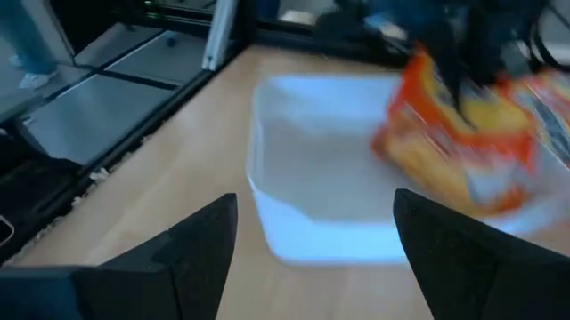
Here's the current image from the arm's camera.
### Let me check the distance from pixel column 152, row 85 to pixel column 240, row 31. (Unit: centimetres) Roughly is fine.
~161 centimetres

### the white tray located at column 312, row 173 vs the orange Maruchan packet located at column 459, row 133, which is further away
the white tray

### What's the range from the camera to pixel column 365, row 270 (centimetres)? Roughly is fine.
~21 centimetres

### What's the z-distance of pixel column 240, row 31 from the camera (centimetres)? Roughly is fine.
~46 centimetres

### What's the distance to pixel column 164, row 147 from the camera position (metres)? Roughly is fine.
~0.31 metres

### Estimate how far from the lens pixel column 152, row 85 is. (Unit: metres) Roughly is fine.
~1.85 metres

